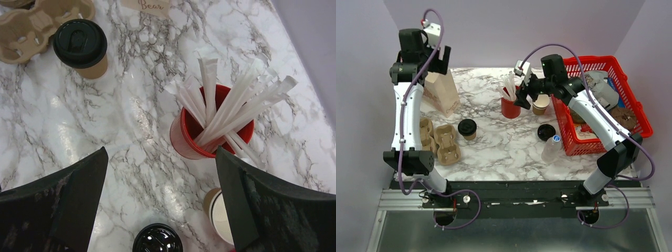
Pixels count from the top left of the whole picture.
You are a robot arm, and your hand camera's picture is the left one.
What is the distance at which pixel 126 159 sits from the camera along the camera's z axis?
1.366 feet

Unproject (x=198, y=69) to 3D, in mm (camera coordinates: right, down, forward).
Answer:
(66, -131, 470)

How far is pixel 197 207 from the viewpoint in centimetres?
41.5

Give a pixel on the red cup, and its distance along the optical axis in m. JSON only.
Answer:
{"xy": [185, 139], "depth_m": 0.295}

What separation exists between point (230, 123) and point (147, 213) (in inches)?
9.48

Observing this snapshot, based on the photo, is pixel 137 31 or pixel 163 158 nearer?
pixel 163 158

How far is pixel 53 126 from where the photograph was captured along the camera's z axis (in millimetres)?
412

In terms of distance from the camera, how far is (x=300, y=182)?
1.472 ft

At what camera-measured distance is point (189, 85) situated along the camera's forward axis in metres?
0.247

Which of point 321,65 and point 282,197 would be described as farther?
point 321,65

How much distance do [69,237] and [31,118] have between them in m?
0.398

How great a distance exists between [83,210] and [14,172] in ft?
1.245

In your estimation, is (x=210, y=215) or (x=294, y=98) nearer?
(x=210, y=215)

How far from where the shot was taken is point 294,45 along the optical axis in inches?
20.16

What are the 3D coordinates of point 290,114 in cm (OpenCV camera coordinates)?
(28.1, -2.9, 47.6)

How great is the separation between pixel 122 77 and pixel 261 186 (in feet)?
1.352

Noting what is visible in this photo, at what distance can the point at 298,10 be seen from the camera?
1.572 ft

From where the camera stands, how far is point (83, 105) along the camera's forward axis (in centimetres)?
42.6
